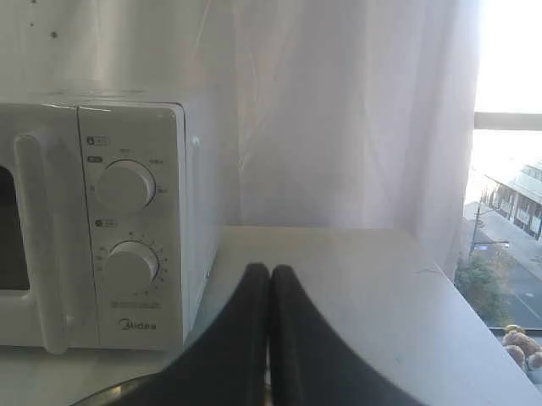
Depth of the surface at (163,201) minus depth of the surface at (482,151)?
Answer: around -16.9 inches
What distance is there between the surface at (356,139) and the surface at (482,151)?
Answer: around 10.7 inches
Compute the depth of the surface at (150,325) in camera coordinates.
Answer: around 15.6 inches
